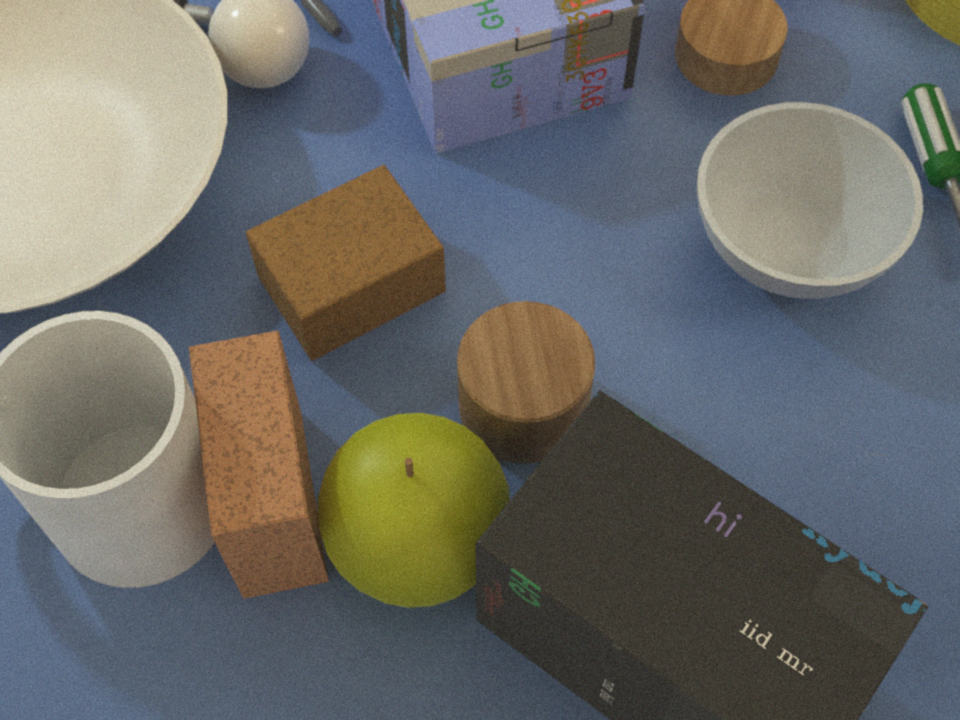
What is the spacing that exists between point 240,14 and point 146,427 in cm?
17.8

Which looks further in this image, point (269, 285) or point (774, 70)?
point (774, 70)

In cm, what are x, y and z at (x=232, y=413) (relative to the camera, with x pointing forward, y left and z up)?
(43.5, 8.2, -1.8)

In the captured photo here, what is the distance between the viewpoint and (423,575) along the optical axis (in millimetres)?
428

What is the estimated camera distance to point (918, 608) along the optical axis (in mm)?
388

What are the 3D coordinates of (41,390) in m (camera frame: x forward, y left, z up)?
(0.450, 0.149, -0.010)

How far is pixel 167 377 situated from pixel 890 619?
0.806 feet

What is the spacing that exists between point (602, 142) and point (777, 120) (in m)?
0.07

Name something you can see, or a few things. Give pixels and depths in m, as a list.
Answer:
- cylinder (730,44): 0.568 m
- box (348,261): 0.499 m

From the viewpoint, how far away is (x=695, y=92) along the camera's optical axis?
58.1cm

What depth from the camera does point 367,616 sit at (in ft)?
1.54

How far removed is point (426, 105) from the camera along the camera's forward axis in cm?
55.0

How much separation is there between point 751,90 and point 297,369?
23.5 centimetres

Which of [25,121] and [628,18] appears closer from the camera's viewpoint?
[628,18]

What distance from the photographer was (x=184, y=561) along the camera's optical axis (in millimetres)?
471

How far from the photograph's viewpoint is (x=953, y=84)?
583 mm

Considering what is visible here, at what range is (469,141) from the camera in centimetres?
56.5
